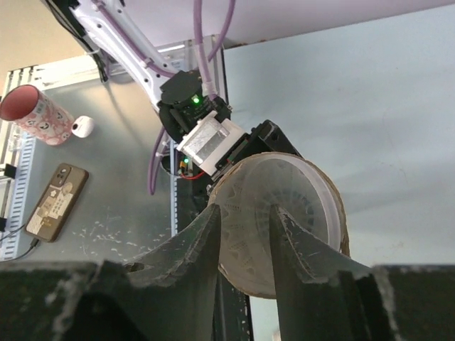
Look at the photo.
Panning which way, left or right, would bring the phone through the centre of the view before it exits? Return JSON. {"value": "left"}
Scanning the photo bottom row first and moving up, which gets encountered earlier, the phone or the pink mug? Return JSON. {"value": "the phone"}
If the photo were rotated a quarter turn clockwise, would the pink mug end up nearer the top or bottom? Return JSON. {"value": "top"}
